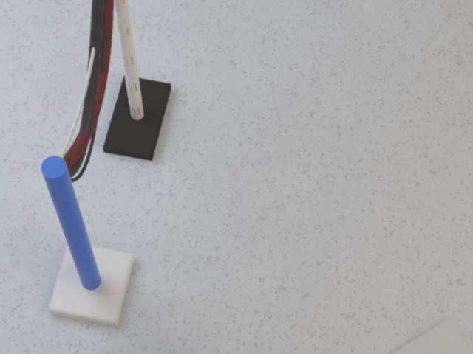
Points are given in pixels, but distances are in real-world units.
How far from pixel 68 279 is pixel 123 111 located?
223mm

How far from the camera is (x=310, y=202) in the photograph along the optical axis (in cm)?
119.2

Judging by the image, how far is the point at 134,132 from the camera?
3.980 ft

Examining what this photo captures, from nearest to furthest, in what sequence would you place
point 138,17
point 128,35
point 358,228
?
point 128,35 → point 358,228 → point 138,17

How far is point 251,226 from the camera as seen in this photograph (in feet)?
3.863

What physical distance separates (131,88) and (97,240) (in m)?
0.180

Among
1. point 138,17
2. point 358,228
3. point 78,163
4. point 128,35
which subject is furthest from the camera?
point 138,17

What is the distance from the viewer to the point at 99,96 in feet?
3.236

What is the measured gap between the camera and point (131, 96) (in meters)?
1.173

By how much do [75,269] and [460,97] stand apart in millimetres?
520

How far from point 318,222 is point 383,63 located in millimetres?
239

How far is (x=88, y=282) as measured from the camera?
3.617 ft

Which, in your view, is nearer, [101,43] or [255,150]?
[101,43]

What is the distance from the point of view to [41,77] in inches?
49.71

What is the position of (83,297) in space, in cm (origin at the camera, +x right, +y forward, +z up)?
(-17.0, 112.0, -13.4)

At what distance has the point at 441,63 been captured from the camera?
1281 mm

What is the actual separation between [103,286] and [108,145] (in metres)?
0.179

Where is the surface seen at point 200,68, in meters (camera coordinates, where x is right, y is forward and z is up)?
(-0.045, 1.272, 0.138)

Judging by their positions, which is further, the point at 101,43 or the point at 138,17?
the point at 138,17

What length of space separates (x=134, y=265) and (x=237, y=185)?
0.512 feet

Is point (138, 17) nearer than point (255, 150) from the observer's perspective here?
No

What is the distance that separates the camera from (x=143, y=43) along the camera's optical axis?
128.7 cm

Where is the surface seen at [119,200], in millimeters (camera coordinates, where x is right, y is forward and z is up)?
(-138, 1189, -28)
